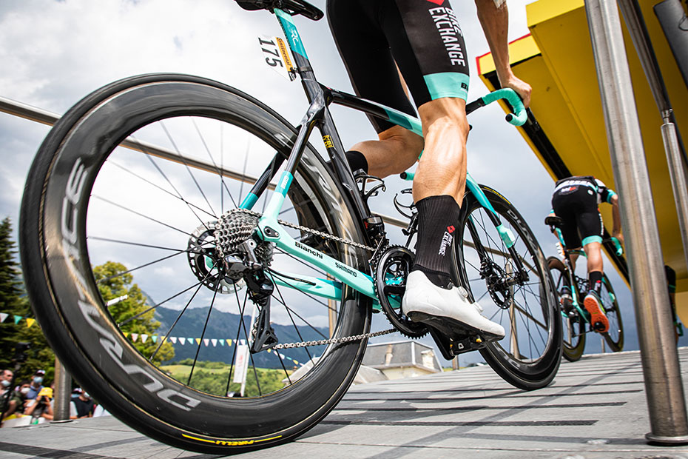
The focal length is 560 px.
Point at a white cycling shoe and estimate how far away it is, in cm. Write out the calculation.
Position in the image: (445, 309)
Endpoints: (406, 289), (503, 336)
Span in the image = √((503 - 406)² + (336 - 289)²) = 108 px
True span ≈ 22.8 cm
Depth = focal length × true span / span in the image = 560 × 22.8 / 108 = 118.2 cm
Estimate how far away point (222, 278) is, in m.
1.062
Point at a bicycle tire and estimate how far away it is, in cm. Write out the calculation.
Position in the image: (88, 308)
Endpoints: (82, 101), (262, 447)
Span in the image = √((262 - 82)² + (447 - 101)²) = 390 px
True span ≈ 63.0 cm
Depth = focal length × true span / span in the image = 560 × 63.0 / 390 = 90.5 cm
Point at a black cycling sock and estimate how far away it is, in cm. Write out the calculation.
Position in the image: (436, 238)
Endpoints: (434, 283), (437, 196)
Span in the image = √((437 - 434)² + (283 - 196)²) = 87 px
True span ≈ 19.6 cm
Depth = focal length × true span / span in the image = 560 × 19.6 / 87 = 126.2 cm
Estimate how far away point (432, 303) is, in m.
1.143
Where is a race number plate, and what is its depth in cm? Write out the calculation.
Position in the image: (277, 56)
Endpoints: (263, 36), (293, 79)
Span in the image = √((293 - 263)² + (79 - 36)²) = 52 px
True span ≈ 12.3 cm
Depth = focal length × true span / span in the image = 560 × 12.3 / 52 = 132.5 cm
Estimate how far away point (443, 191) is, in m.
1.278
